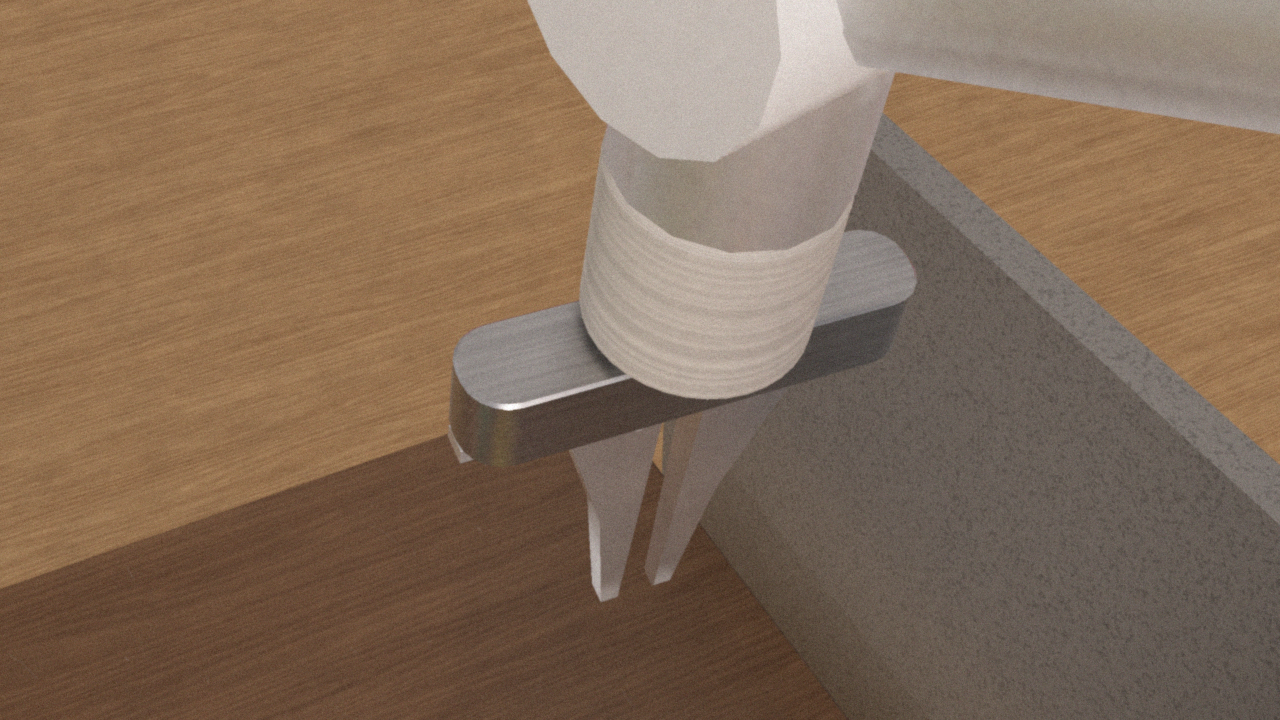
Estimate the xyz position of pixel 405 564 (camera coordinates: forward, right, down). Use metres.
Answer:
(0.873, -0.116, 0.101)

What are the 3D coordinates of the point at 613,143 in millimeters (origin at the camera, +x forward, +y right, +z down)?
(382, -6, -47)

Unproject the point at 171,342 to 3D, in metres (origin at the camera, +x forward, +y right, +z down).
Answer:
(2.326, -0.617, -0.023)

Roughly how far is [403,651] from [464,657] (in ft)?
0.096

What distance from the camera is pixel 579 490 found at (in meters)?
0.913

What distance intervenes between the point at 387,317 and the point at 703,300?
201.1cm

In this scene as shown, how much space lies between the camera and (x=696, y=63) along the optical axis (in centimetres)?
31.9

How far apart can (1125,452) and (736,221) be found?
0.322 metres

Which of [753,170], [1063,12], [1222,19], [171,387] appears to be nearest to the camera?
[1222,19]

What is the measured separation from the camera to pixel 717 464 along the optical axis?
1.626ft

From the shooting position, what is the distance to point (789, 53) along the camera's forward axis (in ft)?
0.990

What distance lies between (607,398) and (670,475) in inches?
3.16

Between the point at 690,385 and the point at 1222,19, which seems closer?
the point at 1222,19

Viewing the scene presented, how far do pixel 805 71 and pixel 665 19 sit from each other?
1.13 inches

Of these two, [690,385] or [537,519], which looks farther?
[537,519]

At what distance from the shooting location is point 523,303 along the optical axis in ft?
7.867

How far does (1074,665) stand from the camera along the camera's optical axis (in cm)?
72.1

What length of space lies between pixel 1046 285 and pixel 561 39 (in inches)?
14.49

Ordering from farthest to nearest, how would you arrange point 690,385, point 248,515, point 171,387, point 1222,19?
1. point 171,387
2. point 248,515
3. point 690,385
4. point 1222,19

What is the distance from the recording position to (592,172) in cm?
262.7

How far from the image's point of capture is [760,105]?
0.311 m

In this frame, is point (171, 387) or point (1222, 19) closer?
point (1222, 19)

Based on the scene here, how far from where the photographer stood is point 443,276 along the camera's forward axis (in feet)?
7.999
